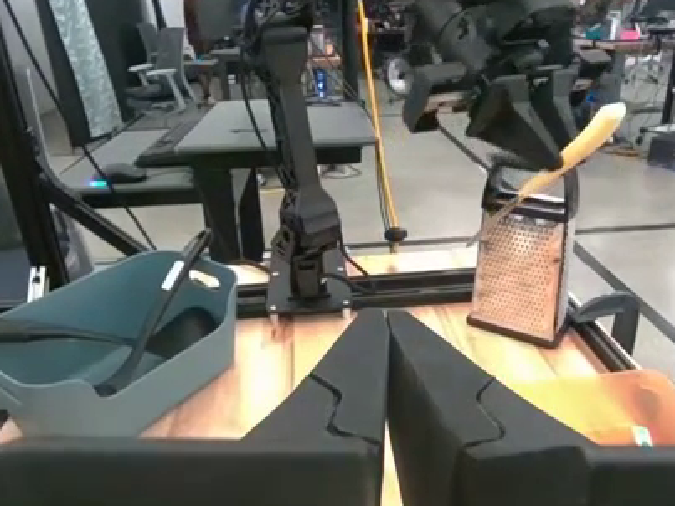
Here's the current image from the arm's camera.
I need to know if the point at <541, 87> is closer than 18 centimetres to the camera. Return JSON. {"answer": false}
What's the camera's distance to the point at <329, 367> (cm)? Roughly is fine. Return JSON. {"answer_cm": 8}
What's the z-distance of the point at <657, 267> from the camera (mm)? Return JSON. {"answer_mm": 2710}
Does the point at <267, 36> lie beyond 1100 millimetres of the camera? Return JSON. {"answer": false}
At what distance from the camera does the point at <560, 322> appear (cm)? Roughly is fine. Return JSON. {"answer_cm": 72}
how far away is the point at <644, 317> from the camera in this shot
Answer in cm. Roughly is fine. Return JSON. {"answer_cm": 232}
